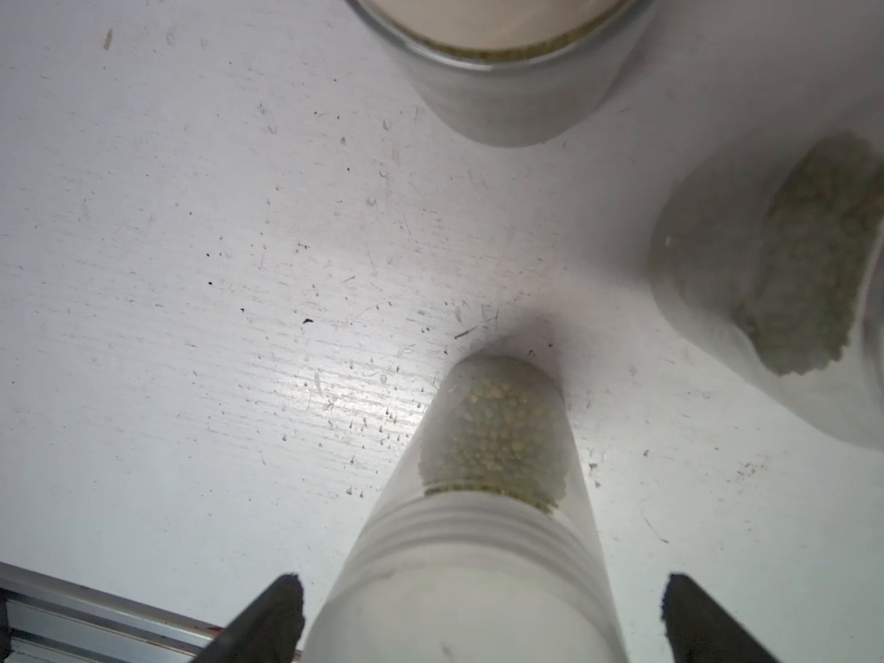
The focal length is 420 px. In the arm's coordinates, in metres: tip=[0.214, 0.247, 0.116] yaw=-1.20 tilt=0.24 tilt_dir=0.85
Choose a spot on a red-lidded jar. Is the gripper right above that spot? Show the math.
Red-lidded jar: at (862, 247)
Spot straight below the gripper: (507, 412)
Error right in the image ≈ 0.060 m
Error up in the image ≈ 0.073 m
Image right, in the arm's axes = (cos(yaw), sin(yaw)) = (cos(-1.20), sin(-1.20)) = (0.362, -0.932)
Image up, in the arm's axes = (-sin(yaw), cos(yaw)) = (0.932, 0.362)
Move = error right × image right + error up × image up = 0.060 × (0.362, -0.932) + 0.073 × (0.932, 0.362) = (0.090, -0.029) m
Goal = tip + move = (0.214, 0.247) + (0.090, -0.029) = (0.304, 0.218) m
Distance to move = √(0.090² + (-0.029)²) = 0.095 m
Lined up (within 0.02 m)? 0.095 ≥ 0.02, so no
